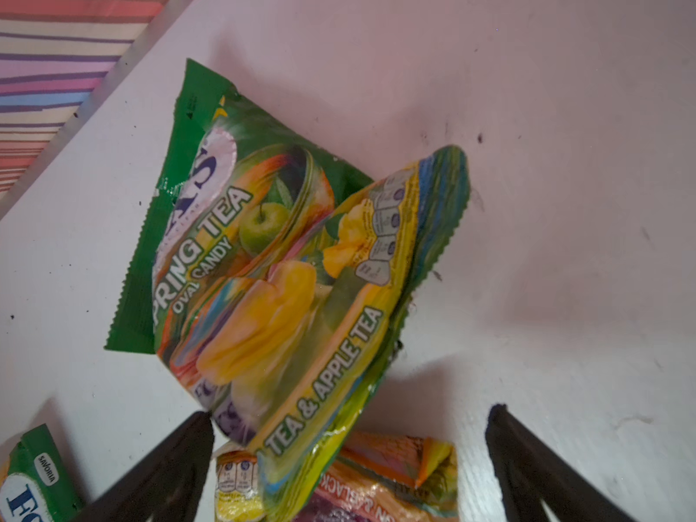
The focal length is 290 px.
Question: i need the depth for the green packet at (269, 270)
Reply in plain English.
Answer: 11.3 cm.

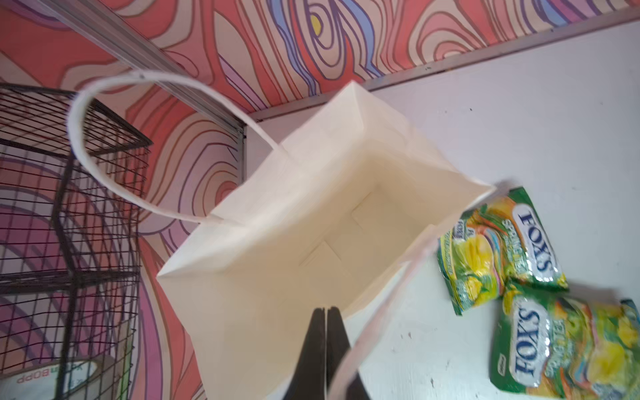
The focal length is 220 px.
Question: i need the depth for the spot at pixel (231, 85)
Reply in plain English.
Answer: 46.0 cm.

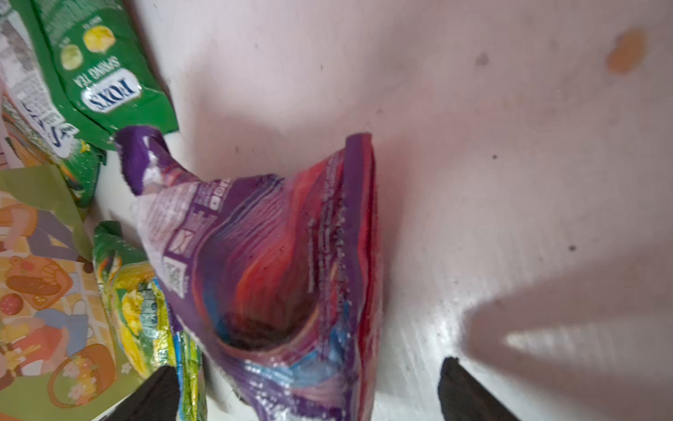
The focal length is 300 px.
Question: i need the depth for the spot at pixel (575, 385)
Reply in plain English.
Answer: 9.1 cm.

